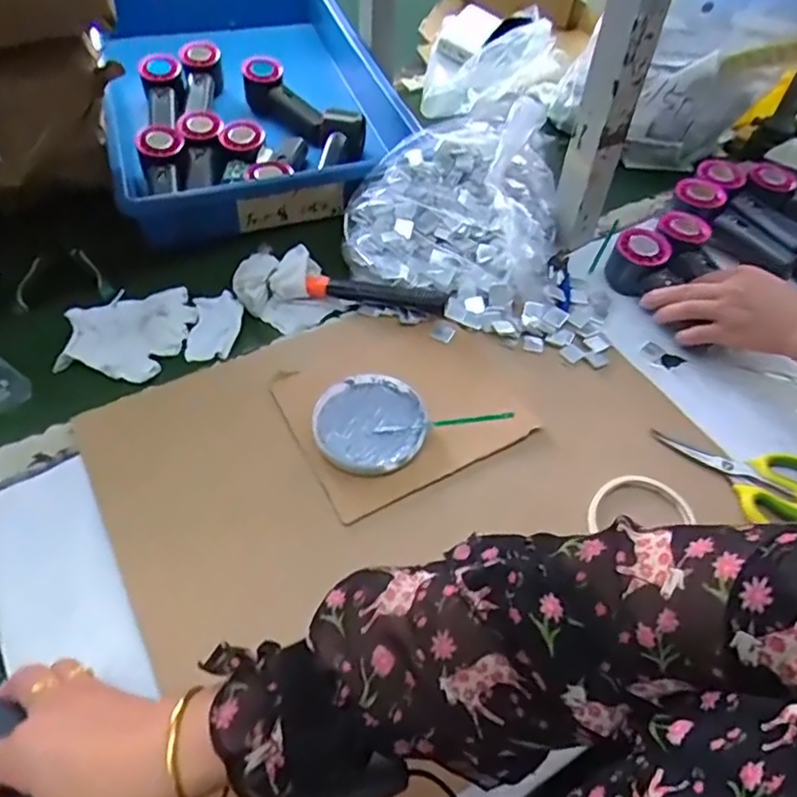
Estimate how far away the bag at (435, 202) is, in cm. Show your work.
Edges: (343, 215), (554, 215)
Physical size ~ 24.3 cm
Size in pixels = 554 - 343 = 211 px
Focal length ~ 620 px
Distance from the camera = focal length * physical size / size in pixels = 620 * 24.3 / 211 = 71.4 cm
